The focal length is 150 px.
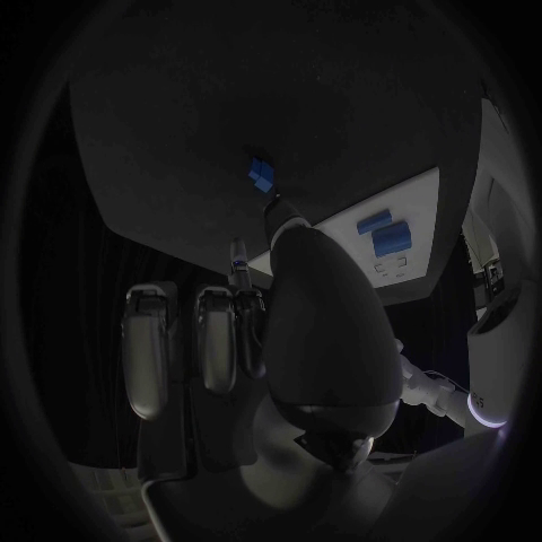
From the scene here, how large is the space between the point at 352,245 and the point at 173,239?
376 millimetres

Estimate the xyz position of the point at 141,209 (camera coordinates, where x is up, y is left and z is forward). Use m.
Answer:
(0.089, 0.230, 0.216)

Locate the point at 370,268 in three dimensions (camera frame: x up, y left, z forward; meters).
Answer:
(0.003, -0.243, 0.305)

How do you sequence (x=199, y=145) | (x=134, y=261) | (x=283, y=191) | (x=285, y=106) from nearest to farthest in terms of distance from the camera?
(x=285, y=106) < (x=199, y=145) < (x=283, y=191) < (x=134, y=261)

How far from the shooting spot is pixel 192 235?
29.0cm

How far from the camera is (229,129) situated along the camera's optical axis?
0.117 meters

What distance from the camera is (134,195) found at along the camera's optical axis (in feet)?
0.610

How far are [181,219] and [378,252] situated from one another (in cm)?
33.4

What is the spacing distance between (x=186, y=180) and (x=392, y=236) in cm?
29.3

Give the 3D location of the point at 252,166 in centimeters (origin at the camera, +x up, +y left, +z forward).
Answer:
(8.2, 1.4, 13.6)

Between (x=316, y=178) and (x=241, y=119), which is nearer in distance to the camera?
(x=241, y=119)

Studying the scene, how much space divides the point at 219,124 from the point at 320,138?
0.310 ft

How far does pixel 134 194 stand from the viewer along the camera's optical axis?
0.603 feet

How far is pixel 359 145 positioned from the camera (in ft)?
0.366

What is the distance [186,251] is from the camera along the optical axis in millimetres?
356

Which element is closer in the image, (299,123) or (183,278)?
(299,123)

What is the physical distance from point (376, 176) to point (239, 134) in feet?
0.500

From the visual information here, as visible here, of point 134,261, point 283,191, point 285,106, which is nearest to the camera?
point 285,106

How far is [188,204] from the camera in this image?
212 mm

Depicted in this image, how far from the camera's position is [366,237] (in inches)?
8.48

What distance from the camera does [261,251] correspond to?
0.322 m

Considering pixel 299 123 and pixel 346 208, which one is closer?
pixel 299 123

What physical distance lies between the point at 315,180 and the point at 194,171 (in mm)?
145
